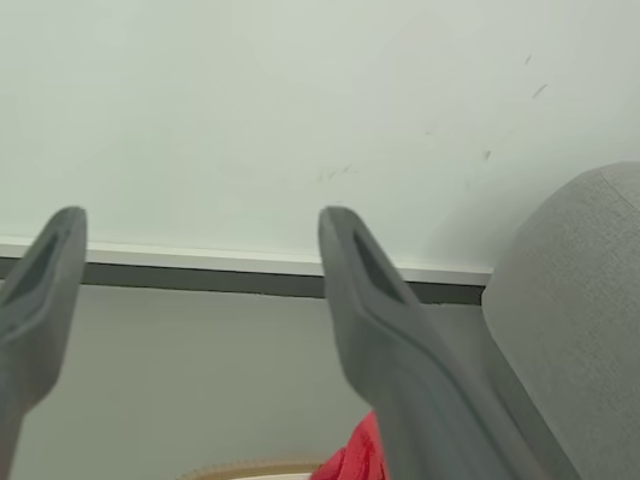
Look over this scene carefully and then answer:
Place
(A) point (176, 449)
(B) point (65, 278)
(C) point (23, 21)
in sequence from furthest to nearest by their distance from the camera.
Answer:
1. (A) point (176, 449)
2. (C) point (23, 21)
3. (B) point (65, 278)

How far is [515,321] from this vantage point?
69.9cm

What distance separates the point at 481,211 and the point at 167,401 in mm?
488

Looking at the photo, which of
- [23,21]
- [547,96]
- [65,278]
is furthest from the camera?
[547,96]

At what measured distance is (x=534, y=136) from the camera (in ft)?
2.602

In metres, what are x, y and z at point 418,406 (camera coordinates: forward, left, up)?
(0.078, -0.012, -0.021)

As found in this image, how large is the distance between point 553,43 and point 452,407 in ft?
2.414

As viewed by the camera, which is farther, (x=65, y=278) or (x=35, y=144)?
(x=35, y=144)

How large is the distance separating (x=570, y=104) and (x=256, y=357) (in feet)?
1.651

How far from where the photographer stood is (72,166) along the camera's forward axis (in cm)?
64.7

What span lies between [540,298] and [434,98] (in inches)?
10.04

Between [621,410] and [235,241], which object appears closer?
[621,410]

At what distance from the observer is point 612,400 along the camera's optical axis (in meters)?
0.578

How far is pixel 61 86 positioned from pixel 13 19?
0.277 feet

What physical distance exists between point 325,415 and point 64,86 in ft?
1.599

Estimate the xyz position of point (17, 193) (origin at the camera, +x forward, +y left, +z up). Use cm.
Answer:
(64.7, 36.3, 5.6)

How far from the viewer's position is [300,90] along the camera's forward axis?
2.199 feet

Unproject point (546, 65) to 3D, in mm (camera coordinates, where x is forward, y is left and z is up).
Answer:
(736, -265, 208)

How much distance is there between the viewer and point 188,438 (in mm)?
629

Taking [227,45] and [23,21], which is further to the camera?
[227,45]

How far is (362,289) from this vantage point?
9.3 centimetres

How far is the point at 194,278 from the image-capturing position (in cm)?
78.9

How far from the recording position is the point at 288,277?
0.829 m
